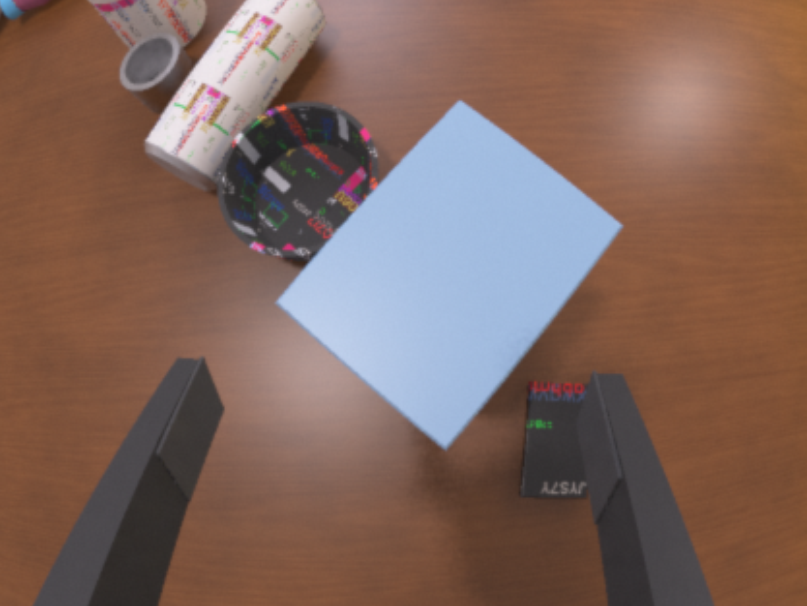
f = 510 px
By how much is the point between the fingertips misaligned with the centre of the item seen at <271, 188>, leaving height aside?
0.125m
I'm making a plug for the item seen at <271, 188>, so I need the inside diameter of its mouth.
0.082m
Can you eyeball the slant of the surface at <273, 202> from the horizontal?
0 degrees
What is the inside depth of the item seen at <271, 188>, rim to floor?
0.037m
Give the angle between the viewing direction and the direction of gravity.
9 degrees
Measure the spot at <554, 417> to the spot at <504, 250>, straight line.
0.156m
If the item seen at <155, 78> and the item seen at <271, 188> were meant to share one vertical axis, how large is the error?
0.144m
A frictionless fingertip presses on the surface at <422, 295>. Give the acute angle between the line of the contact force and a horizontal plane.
90 degrees
